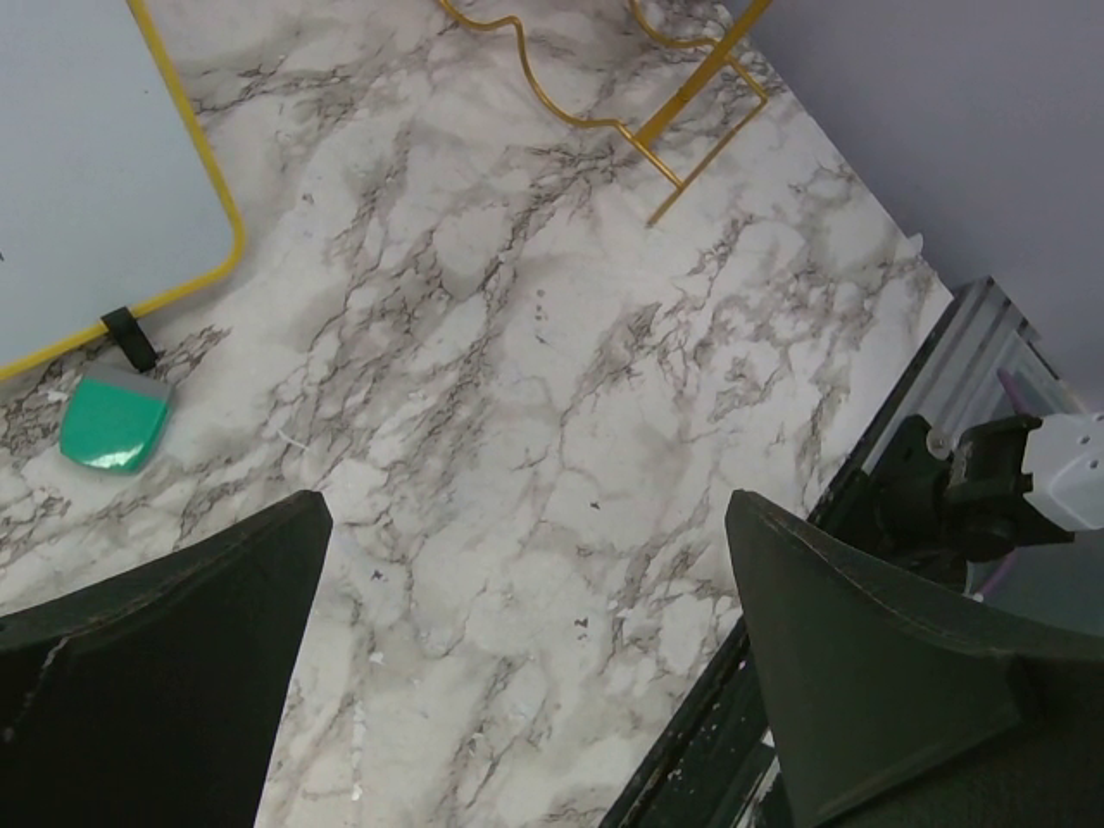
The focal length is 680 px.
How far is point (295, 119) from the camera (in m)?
0.45
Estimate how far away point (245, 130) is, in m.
0.43
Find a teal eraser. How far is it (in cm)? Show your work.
Position in the image: (116, 414)
Edge pixels: (98, 468), (130, 373)
Size in pixels = √((130 − 98)² + (468 − 373)²) = 100 px
Real size ≈ 5.1 cm
Distance = focal length × real size / size in pixels = 680 × 5.1 / 100 = 34.7 cm
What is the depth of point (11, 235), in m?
0.30
